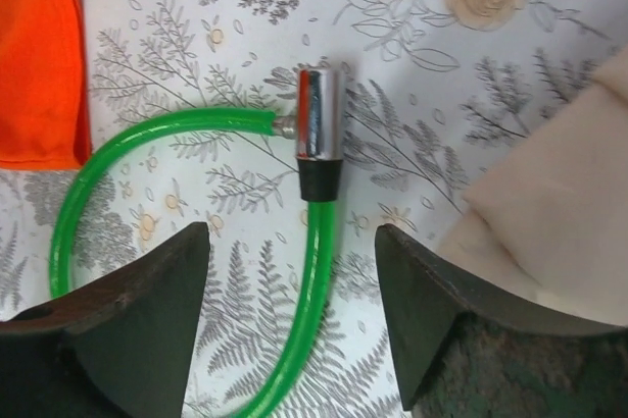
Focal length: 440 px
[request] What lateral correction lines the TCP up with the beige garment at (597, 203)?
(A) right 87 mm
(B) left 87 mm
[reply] (A)
